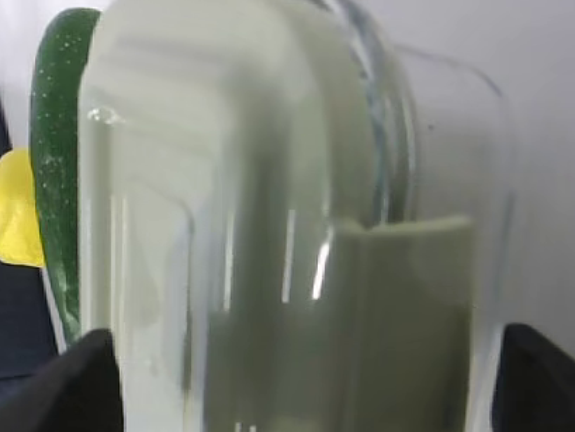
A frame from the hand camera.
Operator: Depth-wise, the cucumber at (61, 128) or the lunch box at (280, 313): which comes first?
(1) the lunch box
(2) the cucumber
Robot: 1
Operator: Depth-wise, pixel (183, 83) or pixel (515, 127): which comes first?
(1) pixel (515, 127)
(2) pixel (183, 83)
Robot: 2
Operator: Depth-wise, pixel (92, 92) or pixel (366, 135): which comes first?
(1) pixel (92, 92)
(2) pixel (366, 135)
Robot: 2
Operator: Depth-wise, pixel (125, 189) or pixel (272, 28): which comes first?
(1) pixel (125, 189)
(2) pixel (272, 28)
Robot: 2
Operator: If I drew a straight line from the lunch box at (280, 313) to pixel (366, 135), how long would it be?
(1) 2.8 centimeters
(2) 1.3 centimeters
Robot: 1
Operator: Range to pixel (162, 299)?
(1) 12.7 centimeters
(2) 8.6 centimeters
Robot: 1
Operator: how far is it pixel (125, 189) to the cucumber at (61, 128)
(1) 13.6 centimeters
(2) 27.0 centimeters
(3) 6.9 centimeters
(4) 53.5 centimeters
Robot: 1
